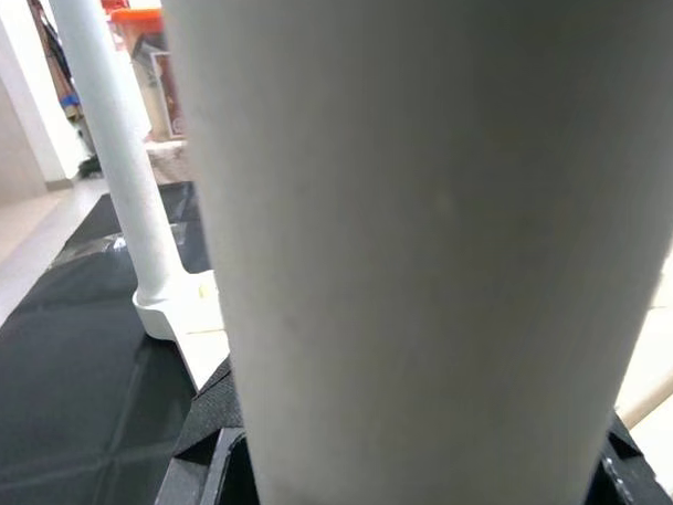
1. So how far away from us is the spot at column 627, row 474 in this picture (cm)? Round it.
6 cm
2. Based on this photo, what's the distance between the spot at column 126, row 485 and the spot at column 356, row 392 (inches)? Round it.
10 in
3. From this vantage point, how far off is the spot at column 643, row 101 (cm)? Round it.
5 cm
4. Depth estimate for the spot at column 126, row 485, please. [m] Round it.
0.26 m
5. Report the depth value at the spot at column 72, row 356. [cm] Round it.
37 cm
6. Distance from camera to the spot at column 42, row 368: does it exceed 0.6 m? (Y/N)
N
